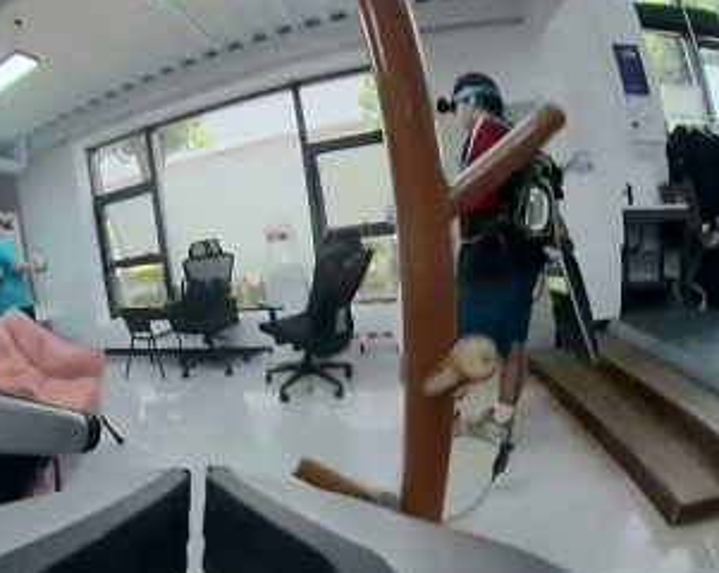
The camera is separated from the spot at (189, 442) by 1817 millimetres.
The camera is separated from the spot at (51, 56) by 1911 millimetres.
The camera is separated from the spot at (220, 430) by 1985 millimetres.
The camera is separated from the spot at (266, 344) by 3270 millimetres.
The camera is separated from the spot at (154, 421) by 2034 millimetres.
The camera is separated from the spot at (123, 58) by 2418 millimetres.
